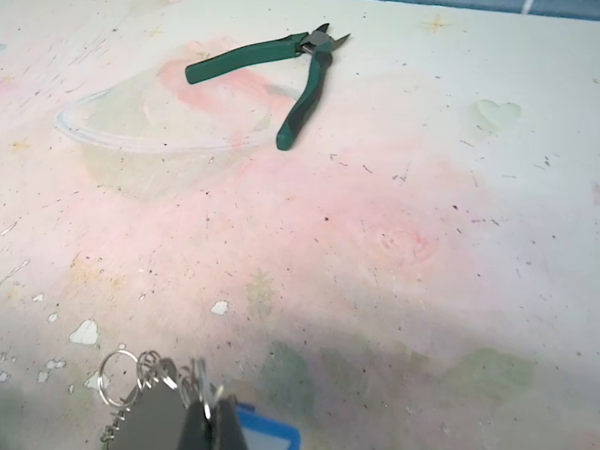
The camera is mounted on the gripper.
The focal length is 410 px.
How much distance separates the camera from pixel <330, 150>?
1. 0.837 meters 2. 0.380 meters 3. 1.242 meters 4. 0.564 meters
2. 0.380 meters

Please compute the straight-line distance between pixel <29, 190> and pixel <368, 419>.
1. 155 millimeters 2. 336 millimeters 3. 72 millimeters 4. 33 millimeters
2. 336 millimeters

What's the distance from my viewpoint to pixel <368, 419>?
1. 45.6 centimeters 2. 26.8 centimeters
2. 26.8 centimeters

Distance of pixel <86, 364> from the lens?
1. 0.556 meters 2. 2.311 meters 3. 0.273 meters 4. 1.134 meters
3. 0.273 meters

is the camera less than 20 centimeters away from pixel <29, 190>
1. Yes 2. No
2. No

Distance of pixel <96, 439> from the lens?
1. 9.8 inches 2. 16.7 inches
1. 9.8 inches

